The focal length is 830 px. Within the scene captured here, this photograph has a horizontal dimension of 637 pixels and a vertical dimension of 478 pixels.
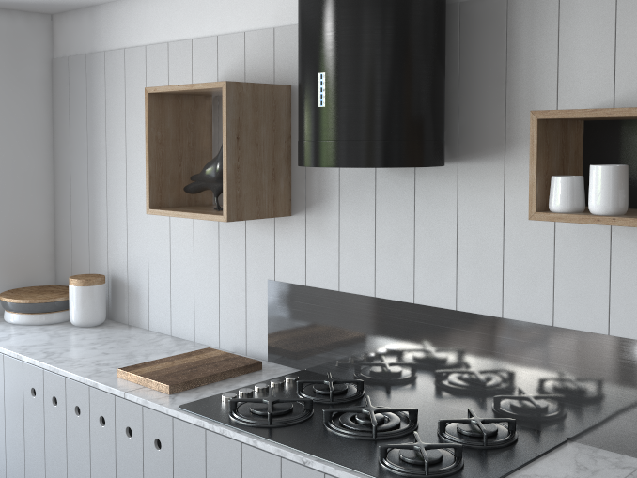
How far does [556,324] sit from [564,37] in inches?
29.9

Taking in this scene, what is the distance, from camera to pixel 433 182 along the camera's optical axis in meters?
2.47

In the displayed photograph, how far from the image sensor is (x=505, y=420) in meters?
2.27

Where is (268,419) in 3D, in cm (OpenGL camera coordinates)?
(-14, -50, -232)

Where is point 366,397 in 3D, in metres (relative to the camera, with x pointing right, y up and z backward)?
(0.14, -0.46, -2.45)

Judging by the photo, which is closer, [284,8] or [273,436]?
[273,436]

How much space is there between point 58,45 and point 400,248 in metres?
2.19

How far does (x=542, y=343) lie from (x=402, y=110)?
738mm

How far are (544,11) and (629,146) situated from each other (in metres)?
0.43

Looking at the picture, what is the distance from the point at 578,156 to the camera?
212cm

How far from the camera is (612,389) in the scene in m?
2.15

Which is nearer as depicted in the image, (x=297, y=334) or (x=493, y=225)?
(x=493, y=225)

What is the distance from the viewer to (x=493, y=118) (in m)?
2.31

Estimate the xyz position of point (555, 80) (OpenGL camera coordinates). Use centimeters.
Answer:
(62, 42, -217)

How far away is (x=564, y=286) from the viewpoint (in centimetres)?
221

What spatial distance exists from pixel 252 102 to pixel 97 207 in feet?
4.31

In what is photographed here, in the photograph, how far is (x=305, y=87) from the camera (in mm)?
2233

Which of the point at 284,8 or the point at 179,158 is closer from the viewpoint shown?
the point at 284,8

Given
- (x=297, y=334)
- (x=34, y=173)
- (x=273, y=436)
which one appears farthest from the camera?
(x=34, y=173)

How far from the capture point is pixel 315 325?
2848 mm

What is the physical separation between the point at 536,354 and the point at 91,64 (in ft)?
7.84

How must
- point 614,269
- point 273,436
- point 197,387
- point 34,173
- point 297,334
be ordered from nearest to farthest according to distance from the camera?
point 614,269, point 273,436, point 197,387, point 297,334, point 34,173

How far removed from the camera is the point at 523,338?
2.31m
